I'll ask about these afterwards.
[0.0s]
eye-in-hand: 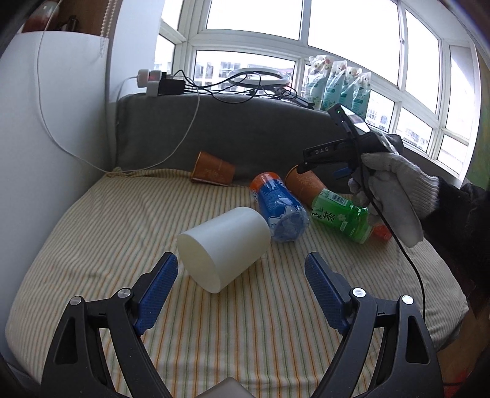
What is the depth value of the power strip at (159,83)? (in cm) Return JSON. {"answer_cm": 35.3}
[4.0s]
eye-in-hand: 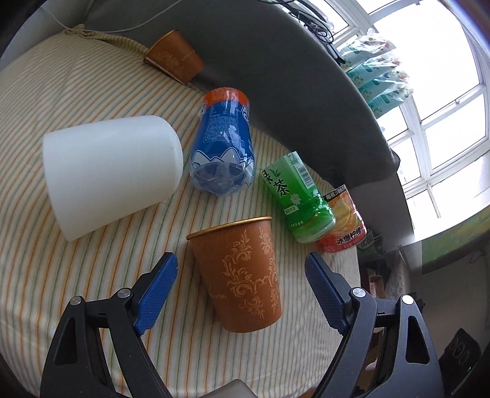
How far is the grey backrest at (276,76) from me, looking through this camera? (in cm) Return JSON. {"answer_cm": 27.4}
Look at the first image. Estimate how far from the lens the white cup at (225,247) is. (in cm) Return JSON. {"answer_cm": 17.9}
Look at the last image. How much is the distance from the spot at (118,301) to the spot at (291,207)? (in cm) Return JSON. {"answer_cm": 21.4}
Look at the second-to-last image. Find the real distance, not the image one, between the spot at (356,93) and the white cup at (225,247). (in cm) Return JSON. {"answer_cm": 70.6}
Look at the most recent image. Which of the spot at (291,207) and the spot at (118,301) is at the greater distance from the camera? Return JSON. {"answer": "spot at (291,207)"}
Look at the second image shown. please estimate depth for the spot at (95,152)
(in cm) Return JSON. {"answer_cm": 7.7}
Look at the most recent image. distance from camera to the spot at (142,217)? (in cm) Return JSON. {"answer_cm": 14.7}
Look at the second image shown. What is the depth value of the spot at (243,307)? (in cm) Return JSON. {"answer_cm": 12.1}
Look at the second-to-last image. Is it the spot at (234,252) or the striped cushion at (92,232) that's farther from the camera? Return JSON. {"answer": "striped cushion at (92,232)"}
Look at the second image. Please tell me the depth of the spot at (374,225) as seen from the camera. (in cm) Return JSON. {"answer_cm": 64.5}
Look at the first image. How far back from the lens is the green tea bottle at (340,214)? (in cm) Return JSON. {"answer_cm": 29.1}
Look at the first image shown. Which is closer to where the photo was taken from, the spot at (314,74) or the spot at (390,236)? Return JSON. {"answer": "spot at (390,236)"}
